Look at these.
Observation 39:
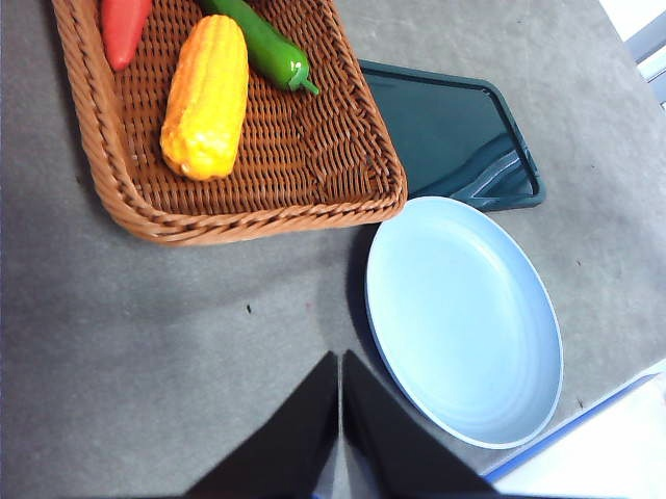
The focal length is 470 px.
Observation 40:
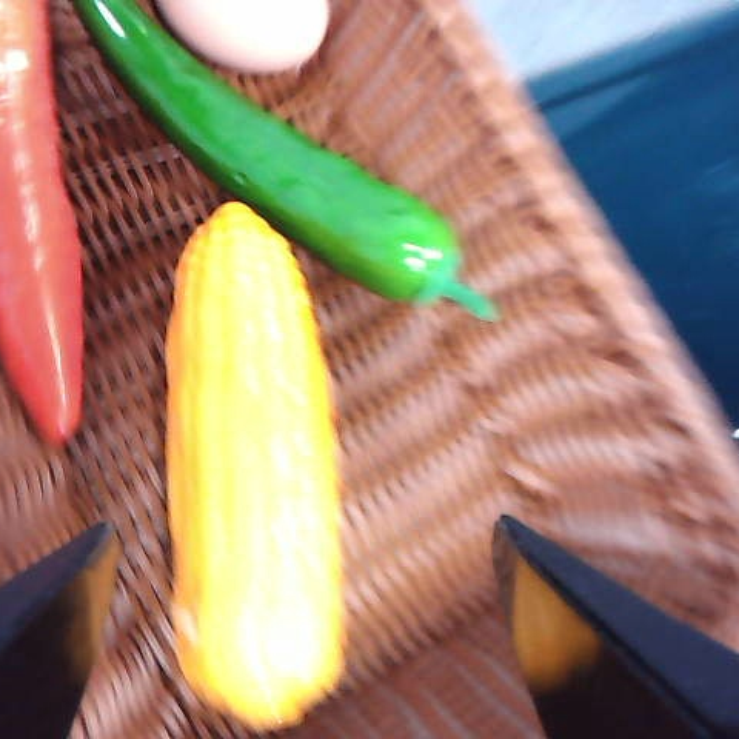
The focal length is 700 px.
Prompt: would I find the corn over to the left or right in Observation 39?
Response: left

